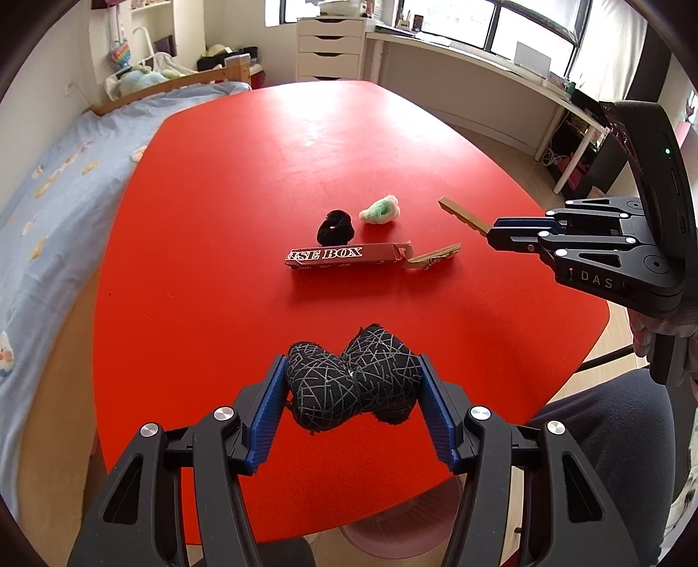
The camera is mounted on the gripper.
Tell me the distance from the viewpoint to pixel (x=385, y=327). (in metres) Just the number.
0.179

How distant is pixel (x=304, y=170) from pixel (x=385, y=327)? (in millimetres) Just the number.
200

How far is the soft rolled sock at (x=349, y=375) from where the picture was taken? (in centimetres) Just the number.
9.3

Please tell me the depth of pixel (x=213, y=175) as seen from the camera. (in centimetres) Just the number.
26.2

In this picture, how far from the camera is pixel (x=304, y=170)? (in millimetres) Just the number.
271

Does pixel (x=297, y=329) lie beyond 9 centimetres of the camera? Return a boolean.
true

